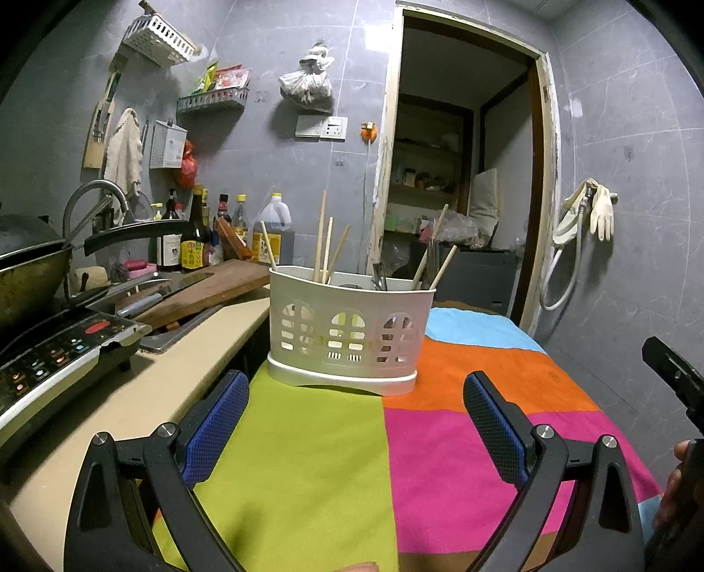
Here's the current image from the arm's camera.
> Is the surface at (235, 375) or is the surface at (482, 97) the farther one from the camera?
the surface at (482, 97)
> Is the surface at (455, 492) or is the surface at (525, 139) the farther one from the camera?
the surface at (525, 139)
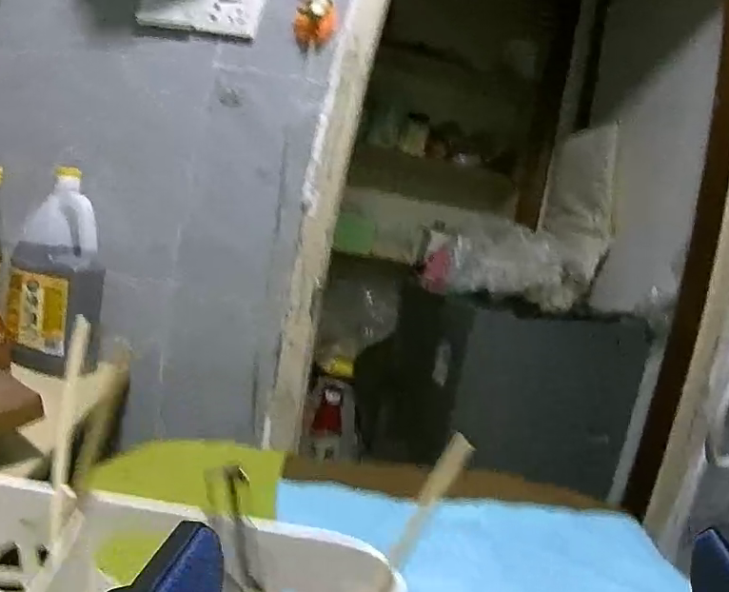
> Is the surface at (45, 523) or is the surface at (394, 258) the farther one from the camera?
the surface at (394, 258)
